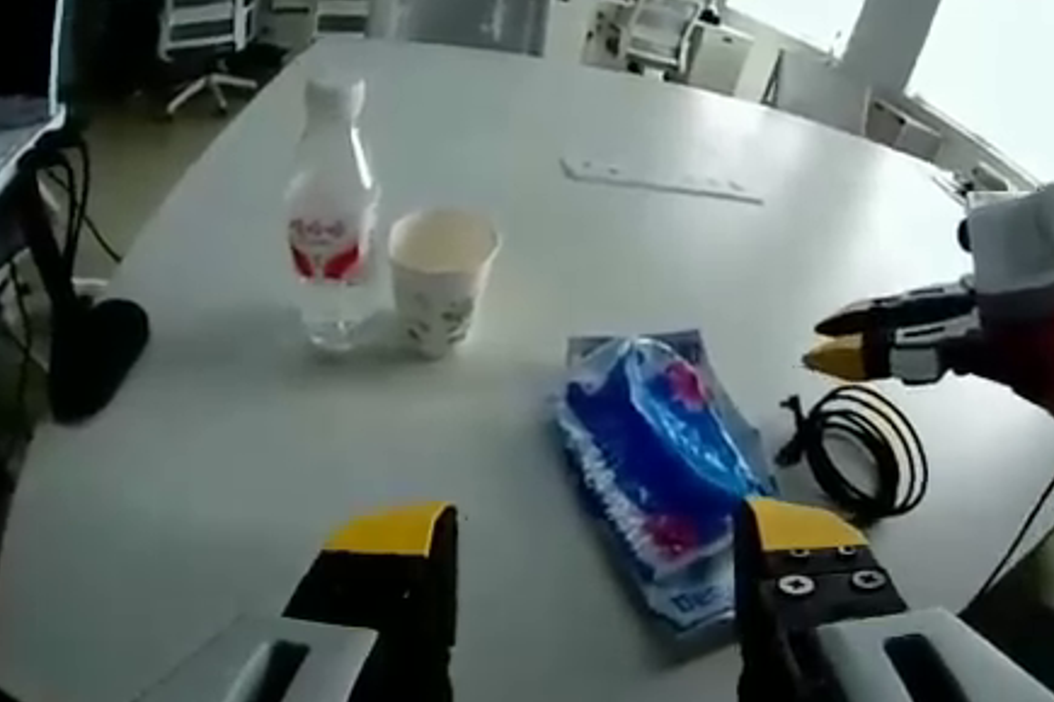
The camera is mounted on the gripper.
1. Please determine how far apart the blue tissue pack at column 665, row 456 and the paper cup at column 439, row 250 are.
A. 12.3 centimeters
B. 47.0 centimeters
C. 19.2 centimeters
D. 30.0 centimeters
C
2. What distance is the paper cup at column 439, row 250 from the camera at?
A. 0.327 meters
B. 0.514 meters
A
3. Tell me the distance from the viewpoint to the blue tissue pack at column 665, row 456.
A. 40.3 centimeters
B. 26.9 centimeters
B
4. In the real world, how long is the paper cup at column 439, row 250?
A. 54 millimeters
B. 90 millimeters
B
